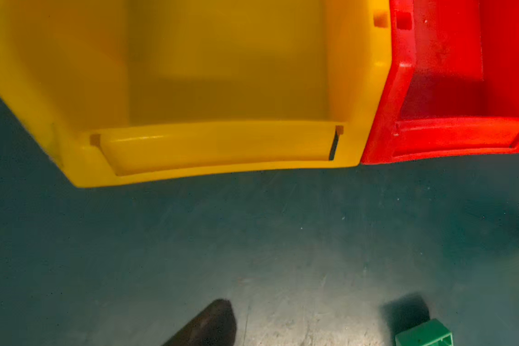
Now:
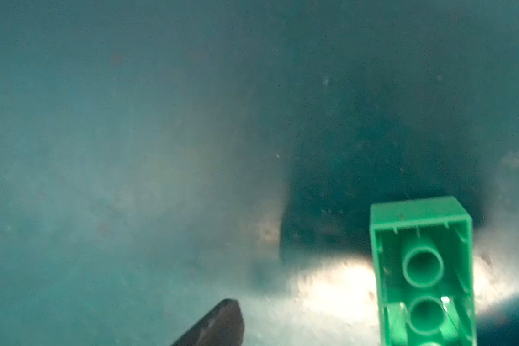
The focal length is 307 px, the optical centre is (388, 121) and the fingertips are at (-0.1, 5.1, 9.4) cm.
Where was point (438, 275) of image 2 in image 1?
out of view
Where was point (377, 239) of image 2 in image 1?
out of view
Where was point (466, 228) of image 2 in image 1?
[450, 339]
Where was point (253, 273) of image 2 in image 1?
out of view
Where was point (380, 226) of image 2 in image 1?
out of view
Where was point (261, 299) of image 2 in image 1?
out of view
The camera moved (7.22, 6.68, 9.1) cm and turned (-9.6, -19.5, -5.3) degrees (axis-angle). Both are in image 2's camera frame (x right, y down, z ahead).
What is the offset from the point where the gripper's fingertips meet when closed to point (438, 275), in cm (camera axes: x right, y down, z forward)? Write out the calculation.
Same point in image 1: out of view, so can't triangulate
Estimated depth ≈ 10.0 cm
Right of the camera ≈ 1.7 cm
Down from the camera ≈ 4.7 cm
Offset = (right, down, depth) − fingertips = (1.7, 4.7, 10.0) − (-0.1, 5.1, 9.4) = (1.8, -0.4, 0.6) cm
Between the fingers? maybe
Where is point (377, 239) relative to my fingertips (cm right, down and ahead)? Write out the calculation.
Same point in image 1: out of view, so can't triangulate
Estimated depth ≈ 10.1 cm
Right of the camera ≈ -0.4 cm
Down from the camera ≈ 3.6 cm
Offset = (right, down, depth) − fingertips = (-0.4, 3.6, 10.1) − (-0.1, 5.1, 9.4) = (-0.3, -1.5, 0.7) cm
Between the fingers? maybe
